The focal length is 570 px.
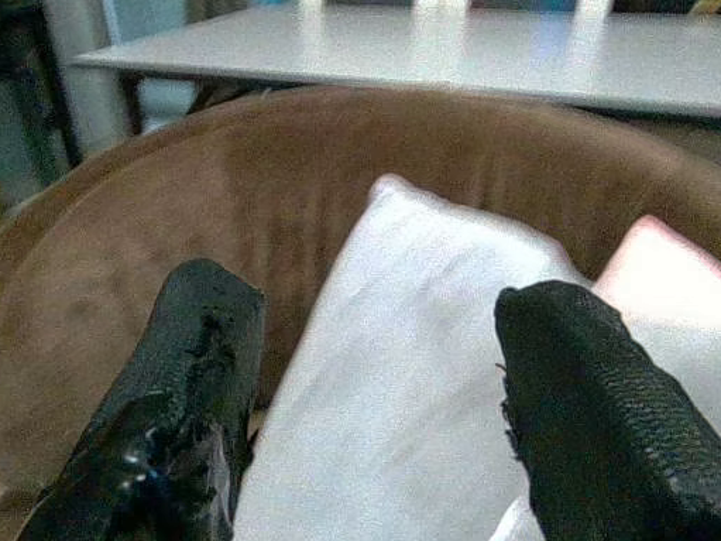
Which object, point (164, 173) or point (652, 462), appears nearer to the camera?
point (652, 462)

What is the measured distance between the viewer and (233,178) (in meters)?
0.617

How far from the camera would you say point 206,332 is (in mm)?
72

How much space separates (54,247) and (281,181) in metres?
0.237

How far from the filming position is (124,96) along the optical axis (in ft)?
3.042

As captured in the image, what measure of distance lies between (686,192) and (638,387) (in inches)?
20.18

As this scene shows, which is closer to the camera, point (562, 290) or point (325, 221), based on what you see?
point (562, 290)

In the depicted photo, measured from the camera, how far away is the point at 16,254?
1.757 feet

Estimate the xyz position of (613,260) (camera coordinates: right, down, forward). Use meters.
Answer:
(0.204, -0.008, 0.470)

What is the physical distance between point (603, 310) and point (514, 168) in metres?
0.512

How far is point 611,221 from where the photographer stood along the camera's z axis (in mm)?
525

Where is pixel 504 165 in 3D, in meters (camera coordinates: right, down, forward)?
(0.144, -0.105, 0.573)

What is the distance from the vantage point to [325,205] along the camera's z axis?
611mm

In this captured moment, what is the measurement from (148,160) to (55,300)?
17.5 centimetres

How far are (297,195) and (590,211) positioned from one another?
0.294 metres

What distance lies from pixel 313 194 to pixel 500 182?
0.636 feet

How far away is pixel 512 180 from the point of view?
0.568 meters

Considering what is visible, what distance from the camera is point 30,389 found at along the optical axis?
1.734 feet

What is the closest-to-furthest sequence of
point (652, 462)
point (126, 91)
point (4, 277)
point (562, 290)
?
point (652, 462) < point (562, 290) < point (4, 277) < point (126, 91)

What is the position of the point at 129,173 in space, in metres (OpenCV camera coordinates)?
(-0.246, -0.104, 0.594)

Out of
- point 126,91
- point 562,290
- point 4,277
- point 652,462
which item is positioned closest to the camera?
point 652,462

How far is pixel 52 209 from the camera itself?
56.1 centimetres
